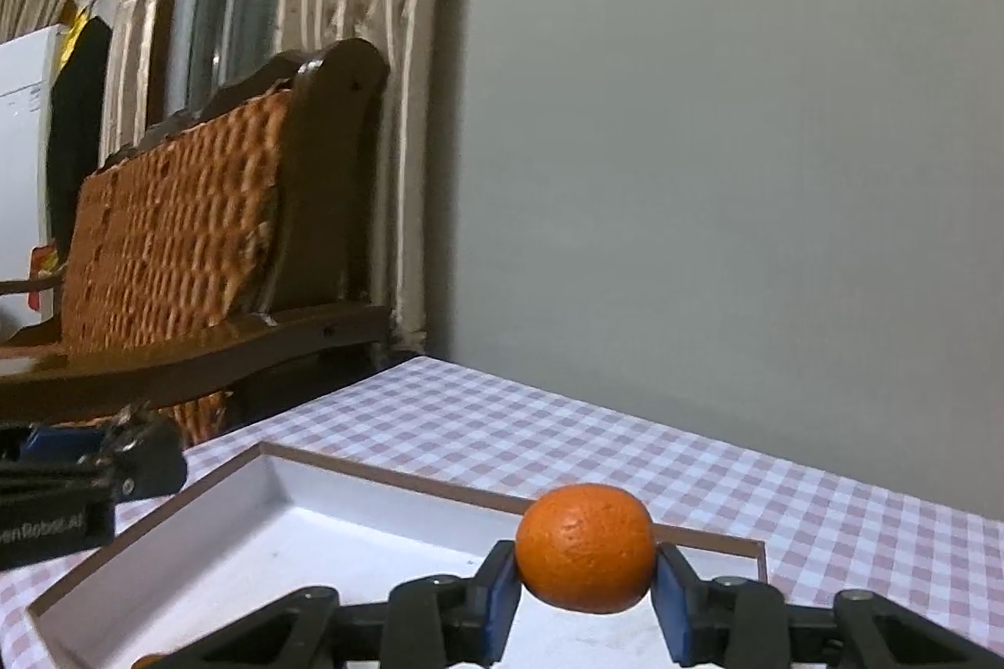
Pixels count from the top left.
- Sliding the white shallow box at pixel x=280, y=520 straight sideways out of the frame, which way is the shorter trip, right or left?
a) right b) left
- b)
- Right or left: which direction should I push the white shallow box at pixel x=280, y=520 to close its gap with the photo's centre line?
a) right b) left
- a)
